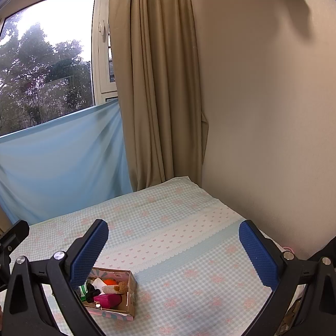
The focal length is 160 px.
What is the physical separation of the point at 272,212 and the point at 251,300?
1.681 feet

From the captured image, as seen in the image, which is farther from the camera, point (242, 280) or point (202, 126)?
point (202, 126)

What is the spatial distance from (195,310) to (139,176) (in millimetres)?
863

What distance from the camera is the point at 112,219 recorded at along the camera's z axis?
2.684 ft

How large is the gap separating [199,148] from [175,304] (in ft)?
3.25

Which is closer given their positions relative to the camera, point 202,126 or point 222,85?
point 222,85

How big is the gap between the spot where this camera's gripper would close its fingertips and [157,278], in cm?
56.3

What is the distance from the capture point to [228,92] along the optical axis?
800 millimetres

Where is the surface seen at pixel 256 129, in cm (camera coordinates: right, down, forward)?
(45.3, -20.7, 71.6)

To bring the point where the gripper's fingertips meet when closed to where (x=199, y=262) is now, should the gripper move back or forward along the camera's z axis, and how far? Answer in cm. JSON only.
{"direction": "forward", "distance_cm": 44.9}

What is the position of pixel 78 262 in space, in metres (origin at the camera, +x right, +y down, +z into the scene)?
(-0.049, 0.051, 0.066)

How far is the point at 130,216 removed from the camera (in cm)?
84.3

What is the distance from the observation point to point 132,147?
3.228 ft

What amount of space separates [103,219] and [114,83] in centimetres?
87.8

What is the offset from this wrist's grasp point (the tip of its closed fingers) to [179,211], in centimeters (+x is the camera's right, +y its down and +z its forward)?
(5.8, 20.0, 74.5)

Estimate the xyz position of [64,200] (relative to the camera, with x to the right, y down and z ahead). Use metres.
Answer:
(-0.795, 0.238, 1.015)

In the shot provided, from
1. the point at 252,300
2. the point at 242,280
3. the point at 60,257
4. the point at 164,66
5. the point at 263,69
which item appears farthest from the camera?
the point at 164,66

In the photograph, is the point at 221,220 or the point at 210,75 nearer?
the point at 221,220

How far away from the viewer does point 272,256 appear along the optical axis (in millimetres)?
65

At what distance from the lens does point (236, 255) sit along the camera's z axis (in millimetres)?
573

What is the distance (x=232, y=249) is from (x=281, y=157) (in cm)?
48.9

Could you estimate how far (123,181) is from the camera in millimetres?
1230

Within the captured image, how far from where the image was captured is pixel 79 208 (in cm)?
109.5

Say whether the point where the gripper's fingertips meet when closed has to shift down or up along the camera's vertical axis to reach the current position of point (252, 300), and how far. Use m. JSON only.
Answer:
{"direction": "down", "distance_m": 0.435}

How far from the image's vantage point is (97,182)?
3.672 ft

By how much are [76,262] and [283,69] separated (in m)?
0.83

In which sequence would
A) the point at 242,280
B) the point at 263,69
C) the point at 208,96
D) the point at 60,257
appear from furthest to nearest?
the point at 208,96
the point at 263,69
the point at 242,280
the point at 60,257
